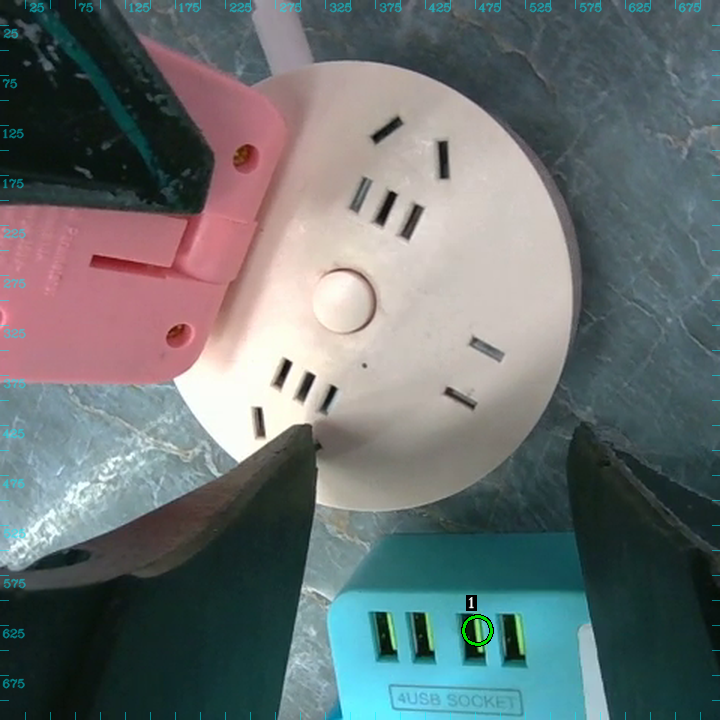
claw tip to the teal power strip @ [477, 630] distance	5 centimetres.
